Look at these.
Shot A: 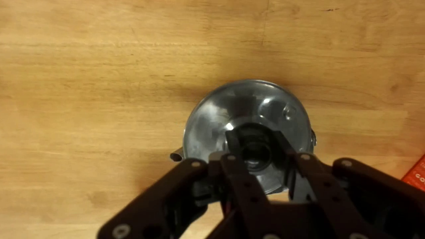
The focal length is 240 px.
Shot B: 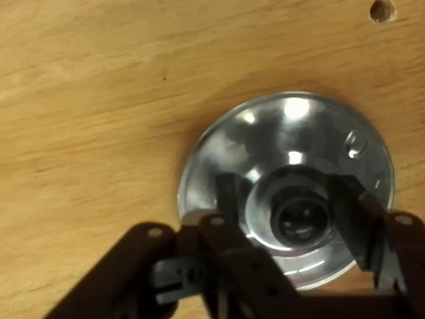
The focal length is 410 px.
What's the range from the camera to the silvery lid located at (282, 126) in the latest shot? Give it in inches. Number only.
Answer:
6.5
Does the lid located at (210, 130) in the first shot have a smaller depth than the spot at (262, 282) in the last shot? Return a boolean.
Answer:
false
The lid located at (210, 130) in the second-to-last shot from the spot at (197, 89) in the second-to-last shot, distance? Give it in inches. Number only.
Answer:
5.6
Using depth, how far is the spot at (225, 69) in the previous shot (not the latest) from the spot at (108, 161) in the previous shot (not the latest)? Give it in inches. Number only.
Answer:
8.5
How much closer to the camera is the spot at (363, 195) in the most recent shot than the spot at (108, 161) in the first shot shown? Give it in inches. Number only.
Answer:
8.2
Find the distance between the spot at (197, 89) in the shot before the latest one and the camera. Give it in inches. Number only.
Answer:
12.0
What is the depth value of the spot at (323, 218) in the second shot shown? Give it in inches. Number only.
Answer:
6.2
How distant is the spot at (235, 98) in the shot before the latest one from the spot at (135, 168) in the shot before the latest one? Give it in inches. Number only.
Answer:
9.9
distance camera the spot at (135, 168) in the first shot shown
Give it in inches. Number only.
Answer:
14.3
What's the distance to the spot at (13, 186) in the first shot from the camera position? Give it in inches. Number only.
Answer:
14.5
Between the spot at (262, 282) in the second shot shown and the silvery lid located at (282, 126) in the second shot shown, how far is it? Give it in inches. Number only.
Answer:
3.4
